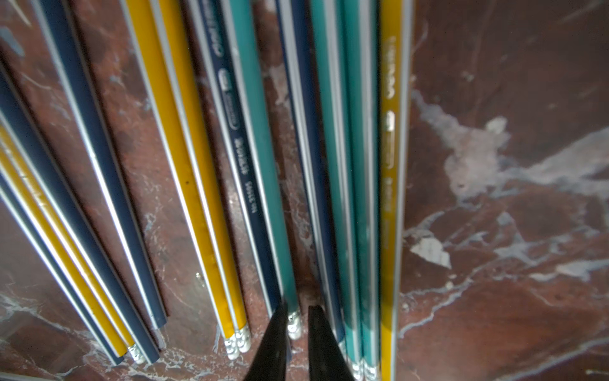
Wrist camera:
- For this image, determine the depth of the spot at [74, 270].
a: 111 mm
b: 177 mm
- a
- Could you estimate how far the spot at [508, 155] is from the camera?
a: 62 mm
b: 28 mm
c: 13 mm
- a
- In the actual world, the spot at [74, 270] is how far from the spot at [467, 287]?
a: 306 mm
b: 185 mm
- b
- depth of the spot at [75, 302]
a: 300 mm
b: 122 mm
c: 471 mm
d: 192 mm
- b
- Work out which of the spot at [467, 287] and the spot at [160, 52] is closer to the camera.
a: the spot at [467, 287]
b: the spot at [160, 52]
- b
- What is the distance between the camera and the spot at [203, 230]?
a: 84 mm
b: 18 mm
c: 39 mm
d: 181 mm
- a
